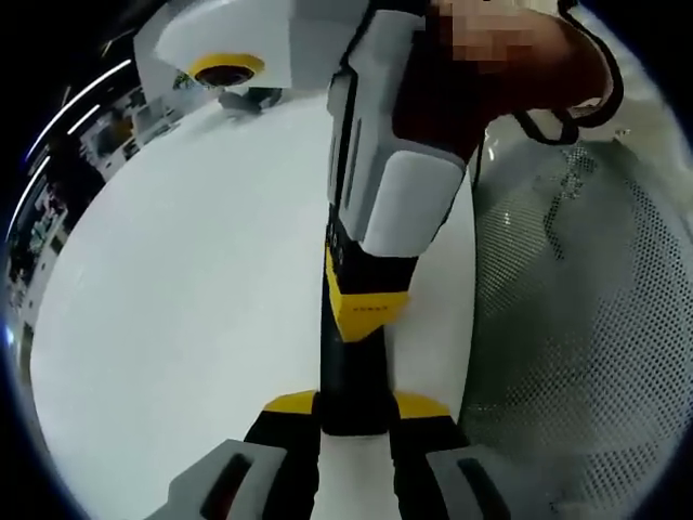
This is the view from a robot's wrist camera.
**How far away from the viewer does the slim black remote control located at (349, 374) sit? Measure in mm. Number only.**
108

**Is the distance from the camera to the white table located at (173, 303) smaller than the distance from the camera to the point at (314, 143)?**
yes

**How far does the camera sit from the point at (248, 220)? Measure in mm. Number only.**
198

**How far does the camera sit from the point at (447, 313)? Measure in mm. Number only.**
146

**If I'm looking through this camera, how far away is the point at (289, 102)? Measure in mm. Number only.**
431

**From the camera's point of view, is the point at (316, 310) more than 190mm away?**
no

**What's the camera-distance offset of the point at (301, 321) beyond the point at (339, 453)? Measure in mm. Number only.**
44

